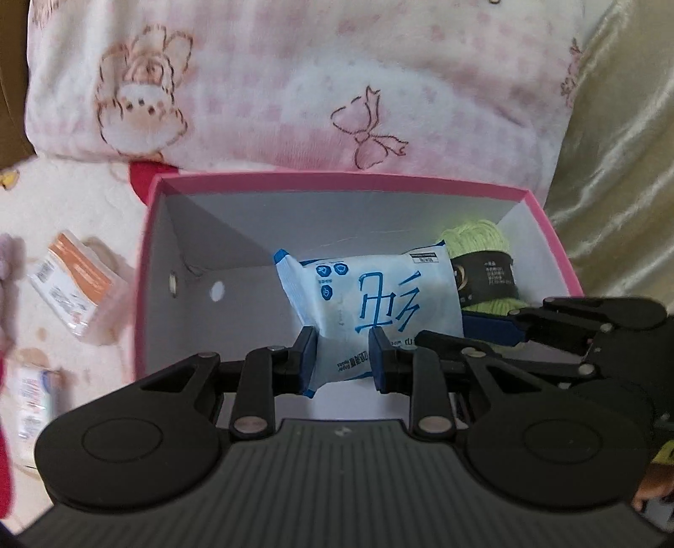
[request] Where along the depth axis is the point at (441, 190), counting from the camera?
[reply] 211 mm
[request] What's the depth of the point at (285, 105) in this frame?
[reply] 238 mm
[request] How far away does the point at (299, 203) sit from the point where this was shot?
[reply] 193 mm
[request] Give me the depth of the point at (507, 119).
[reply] 256 mm
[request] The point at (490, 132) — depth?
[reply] 259 mm
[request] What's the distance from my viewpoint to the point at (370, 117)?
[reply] 244 mm
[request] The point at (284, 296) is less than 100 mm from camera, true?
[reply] No
